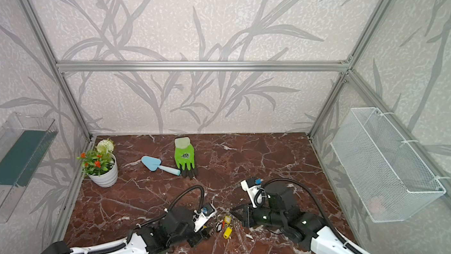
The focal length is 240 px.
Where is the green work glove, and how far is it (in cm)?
(184, 153), 113.5 cm
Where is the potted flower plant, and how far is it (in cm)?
(99, 164), 91.8 cm
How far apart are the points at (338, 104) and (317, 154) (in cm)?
26.5
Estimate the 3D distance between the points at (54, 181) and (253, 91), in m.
0.954
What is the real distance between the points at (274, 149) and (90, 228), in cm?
89.9
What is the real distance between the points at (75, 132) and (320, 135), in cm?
123.8
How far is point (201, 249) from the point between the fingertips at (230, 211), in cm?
19.8
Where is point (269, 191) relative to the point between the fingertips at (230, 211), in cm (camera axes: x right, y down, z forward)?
7.7, -8.9, -16.0
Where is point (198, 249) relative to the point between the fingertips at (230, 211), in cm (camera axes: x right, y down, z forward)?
-10.3, 16.0, 7.7
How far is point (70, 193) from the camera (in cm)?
106.4
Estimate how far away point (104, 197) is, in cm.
100.3
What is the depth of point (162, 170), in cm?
108.9
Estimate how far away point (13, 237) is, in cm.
76.6
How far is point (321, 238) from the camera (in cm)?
53.4
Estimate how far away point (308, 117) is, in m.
1.199
